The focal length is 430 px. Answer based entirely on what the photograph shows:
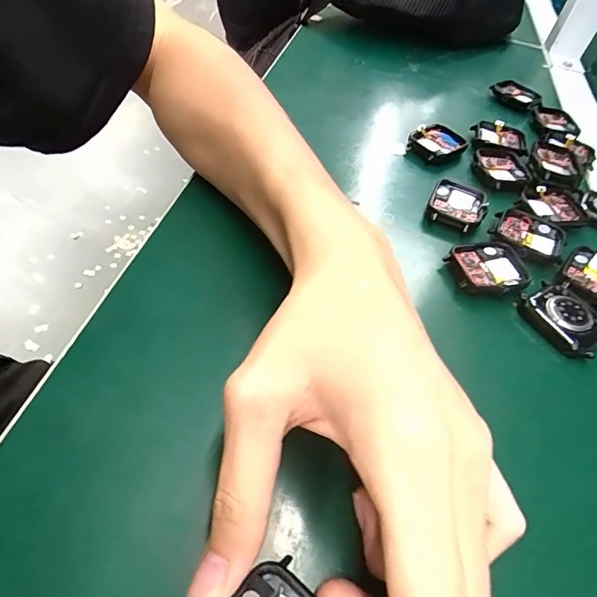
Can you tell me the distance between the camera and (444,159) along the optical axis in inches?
13.45

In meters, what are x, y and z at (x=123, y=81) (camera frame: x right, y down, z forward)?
(-0.115, -0.143, 0.280)

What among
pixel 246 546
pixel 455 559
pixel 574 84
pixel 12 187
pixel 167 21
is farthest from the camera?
pixel 12 187

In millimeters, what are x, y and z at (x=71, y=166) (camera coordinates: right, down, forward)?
(-733, -426, 1375)

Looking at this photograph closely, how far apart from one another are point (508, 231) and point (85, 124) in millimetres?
294

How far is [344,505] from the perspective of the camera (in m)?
0.170

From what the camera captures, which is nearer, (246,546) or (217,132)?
(246,546)

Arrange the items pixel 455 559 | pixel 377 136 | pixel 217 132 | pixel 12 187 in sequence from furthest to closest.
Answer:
1. pixel 12 187
2. pixel 377 136
3. pixel 217 132
4. pixel 455 559

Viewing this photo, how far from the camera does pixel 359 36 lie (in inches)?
19.82

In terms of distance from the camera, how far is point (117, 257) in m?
1.218

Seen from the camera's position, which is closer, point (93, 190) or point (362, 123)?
point (362, 123)

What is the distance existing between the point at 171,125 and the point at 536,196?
0.268m

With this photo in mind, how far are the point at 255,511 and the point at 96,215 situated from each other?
1.371 metres

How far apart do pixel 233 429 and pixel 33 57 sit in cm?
22.9

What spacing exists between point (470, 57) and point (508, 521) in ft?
1.672

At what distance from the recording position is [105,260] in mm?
1201

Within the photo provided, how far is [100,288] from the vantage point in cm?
117.4

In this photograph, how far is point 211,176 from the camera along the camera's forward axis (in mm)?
271

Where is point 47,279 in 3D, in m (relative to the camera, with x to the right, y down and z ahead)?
(-0.675, -0.051, 1.146)

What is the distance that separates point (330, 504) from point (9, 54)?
26.8 centimetres

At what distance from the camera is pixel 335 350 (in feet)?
0.490

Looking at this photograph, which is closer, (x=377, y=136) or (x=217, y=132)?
(x=217, y=132)

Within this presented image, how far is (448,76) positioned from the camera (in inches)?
18.29
